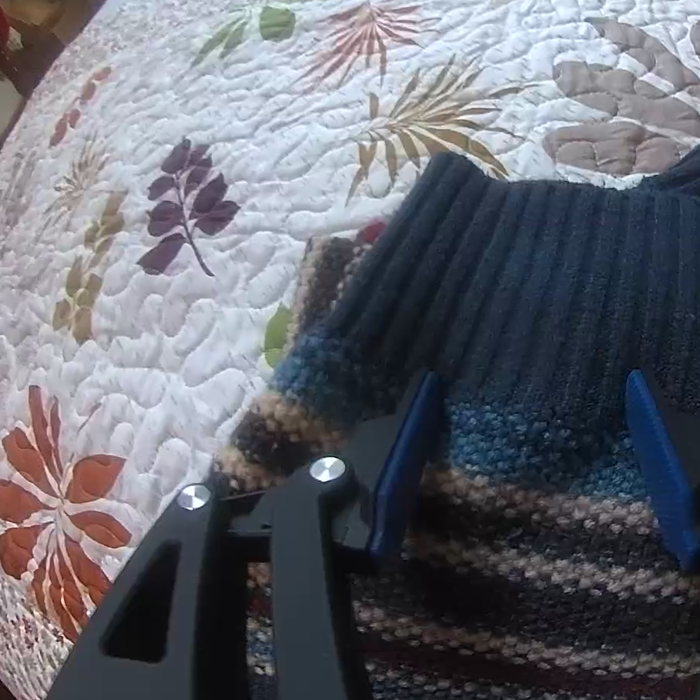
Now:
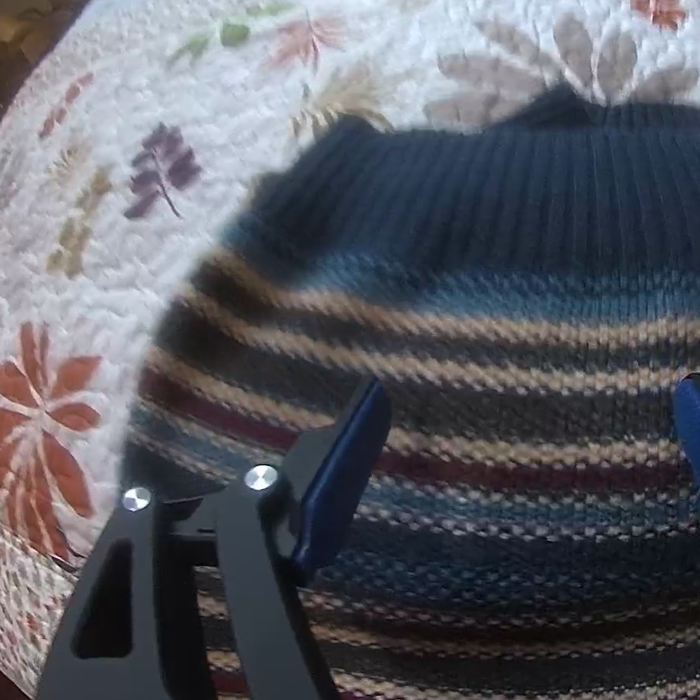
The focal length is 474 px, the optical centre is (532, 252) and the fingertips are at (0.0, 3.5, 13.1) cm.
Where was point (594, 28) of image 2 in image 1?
out of view
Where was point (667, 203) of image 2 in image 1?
out of view
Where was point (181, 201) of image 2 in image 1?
[210, 251]
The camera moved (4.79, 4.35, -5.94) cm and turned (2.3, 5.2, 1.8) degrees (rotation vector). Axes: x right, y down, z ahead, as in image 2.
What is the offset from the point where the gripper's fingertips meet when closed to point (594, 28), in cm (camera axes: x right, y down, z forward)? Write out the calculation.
Same point in image 1: out of view, so can't triangulate
Estimated depth ≈ 30.4 cm
Right of the camera ≈ 4.4 cm
Down from the camera ≈ -15.8 cm
Offset = (right, down, depth) - fingertips = (4.4, -15.8, 30.4) - (0.0, 3.5, 13.1) = (4.4, -19.3, 17.3) cm
Between the fingers? no
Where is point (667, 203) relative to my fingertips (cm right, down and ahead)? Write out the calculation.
Same point in image 1: out of view, so can't triangulate
Estimated depth ≈ 18.2 cm
Right of the camera ≈ 5.4 cm
Down from the camera ≈ -1.9 cm
Offset = (right, down, depth) - fingertips = (5.4, -1.9, 18.2) - (0.0, 3.5, 13.1) = (5.4, -5.4, 5.1) cm
Between the fingers? no
